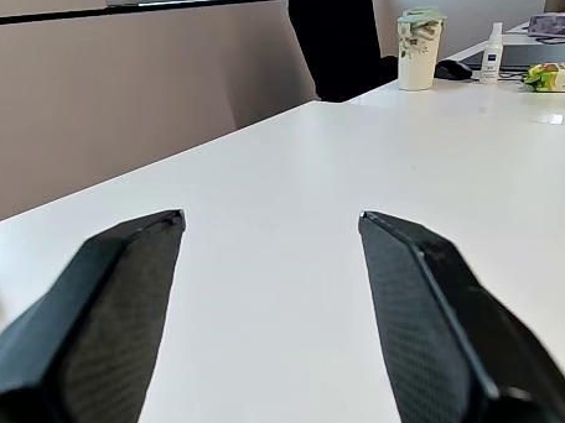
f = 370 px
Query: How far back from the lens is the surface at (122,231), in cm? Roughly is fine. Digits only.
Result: 8
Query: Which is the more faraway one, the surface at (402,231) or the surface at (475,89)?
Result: surface at (475,89)
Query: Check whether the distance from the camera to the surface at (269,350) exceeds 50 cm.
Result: nope
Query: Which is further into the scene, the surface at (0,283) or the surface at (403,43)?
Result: surface at (403,43)
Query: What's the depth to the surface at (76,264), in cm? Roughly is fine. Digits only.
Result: 7
